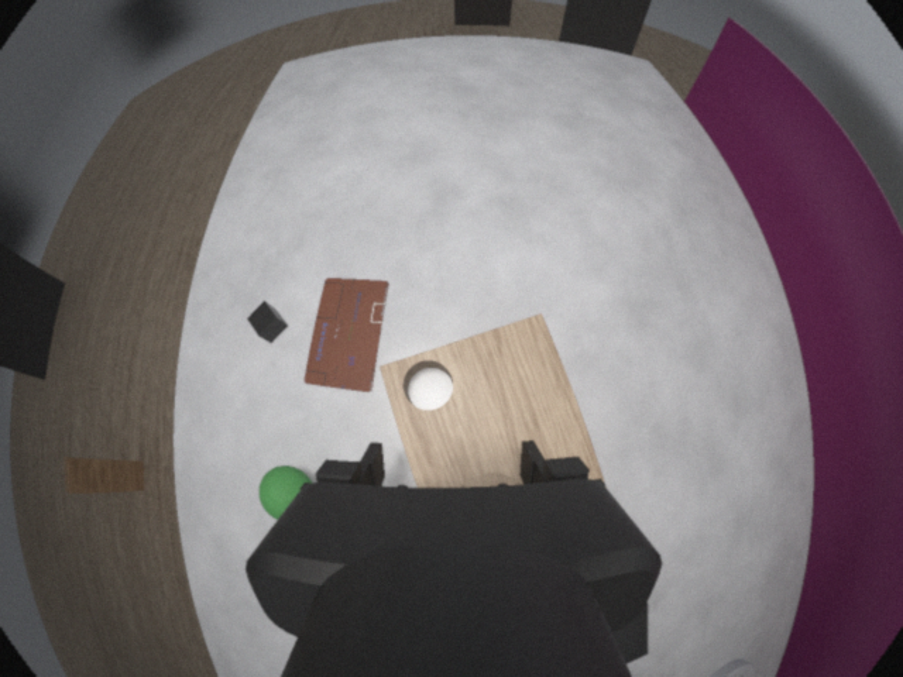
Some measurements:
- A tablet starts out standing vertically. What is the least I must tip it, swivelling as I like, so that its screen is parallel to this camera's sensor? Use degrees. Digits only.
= 74
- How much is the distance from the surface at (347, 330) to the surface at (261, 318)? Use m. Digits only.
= 0.068
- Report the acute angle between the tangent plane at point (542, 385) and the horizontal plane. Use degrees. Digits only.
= 0
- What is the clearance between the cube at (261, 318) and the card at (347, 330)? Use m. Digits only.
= 0.023
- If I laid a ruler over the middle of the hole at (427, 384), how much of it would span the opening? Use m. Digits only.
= 0.031
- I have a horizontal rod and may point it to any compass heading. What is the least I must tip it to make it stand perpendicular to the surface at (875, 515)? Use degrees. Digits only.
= 0
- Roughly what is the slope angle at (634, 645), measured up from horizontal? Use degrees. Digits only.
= 0
